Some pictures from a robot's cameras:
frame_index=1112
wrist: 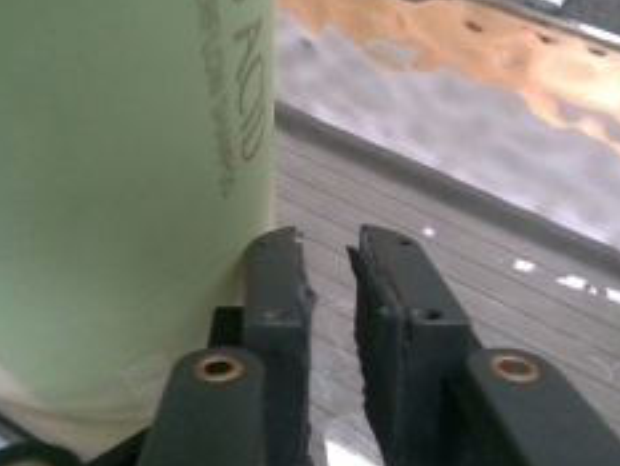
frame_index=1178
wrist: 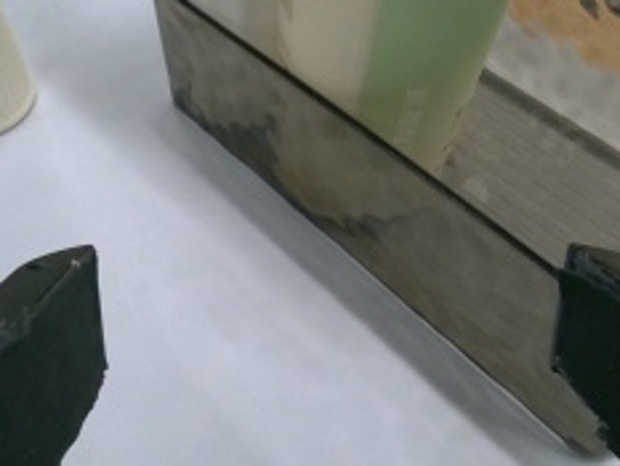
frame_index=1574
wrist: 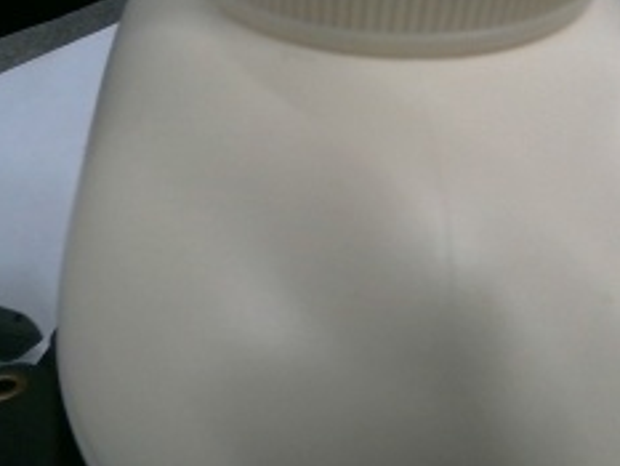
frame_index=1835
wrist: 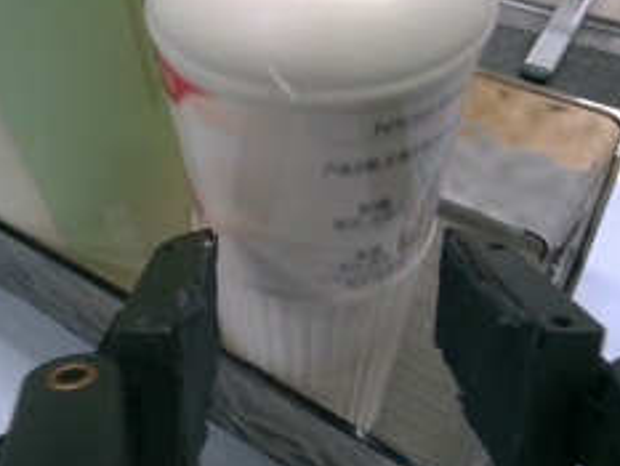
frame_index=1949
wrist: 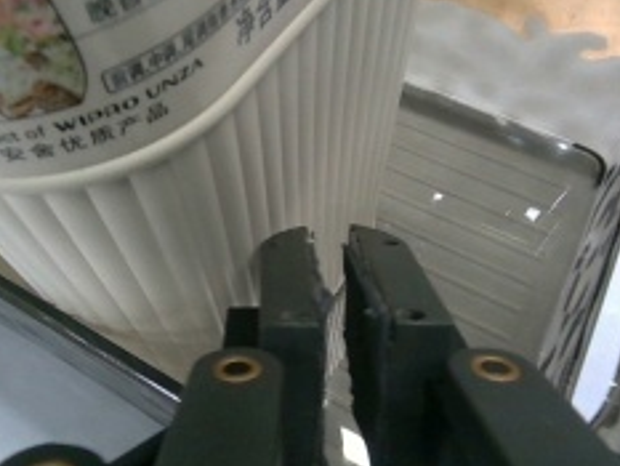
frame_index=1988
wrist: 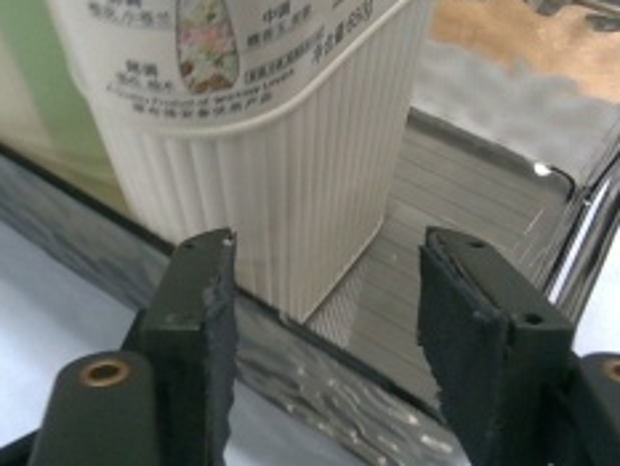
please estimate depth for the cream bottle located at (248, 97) Estimated at 101 millimeters.
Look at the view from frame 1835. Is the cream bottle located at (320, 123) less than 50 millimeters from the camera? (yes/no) no
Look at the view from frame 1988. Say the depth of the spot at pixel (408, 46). 150 millimeters from the camera.
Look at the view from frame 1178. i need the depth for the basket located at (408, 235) 214 millimeters, roughly.
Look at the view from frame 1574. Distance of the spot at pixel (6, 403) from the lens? Looks like 74 millimeters.
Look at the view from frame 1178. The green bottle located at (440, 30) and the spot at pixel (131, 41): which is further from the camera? I'd go with the spot at pixel (131, 41).
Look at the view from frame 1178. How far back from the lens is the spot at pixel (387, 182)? Approximately 204 millimeters.
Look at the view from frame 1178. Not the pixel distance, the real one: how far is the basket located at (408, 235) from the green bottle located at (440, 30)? Around 72 millimeters.
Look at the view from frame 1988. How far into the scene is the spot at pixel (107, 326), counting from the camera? 209 millimeters or so.
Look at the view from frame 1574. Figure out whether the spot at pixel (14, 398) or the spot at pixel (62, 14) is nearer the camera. That's the spot at pixel (14, 398).
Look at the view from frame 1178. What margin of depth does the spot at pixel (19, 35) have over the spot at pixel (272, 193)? I'd say 52 millimeters.
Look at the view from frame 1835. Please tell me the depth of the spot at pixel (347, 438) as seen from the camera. About 145 millimeters.
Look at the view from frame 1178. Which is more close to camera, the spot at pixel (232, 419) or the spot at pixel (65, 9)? That's the spot at pixel (232, 419).
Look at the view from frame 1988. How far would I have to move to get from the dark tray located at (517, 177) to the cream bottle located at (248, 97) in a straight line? My estimate is 180 millimeters.
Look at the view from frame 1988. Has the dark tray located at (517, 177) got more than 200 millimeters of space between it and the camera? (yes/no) yes
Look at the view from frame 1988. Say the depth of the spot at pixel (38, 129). Estimated at 151 millimeters.
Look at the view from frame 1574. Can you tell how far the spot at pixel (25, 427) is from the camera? Estimated at 70 millimeters.
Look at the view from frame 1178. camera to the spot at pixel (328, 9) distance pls About 184 millimeters.
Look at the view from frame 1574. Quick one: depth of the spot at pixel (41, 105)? The spot at pixel (41, 105) sits about 306 millimeters away.
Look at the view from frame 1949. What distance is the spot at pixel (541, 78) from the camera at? 195 millimeters.
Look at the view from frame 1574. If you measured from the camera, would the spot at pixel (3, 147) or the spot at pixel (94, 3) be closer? The spot at pixel (3, 147), I think.
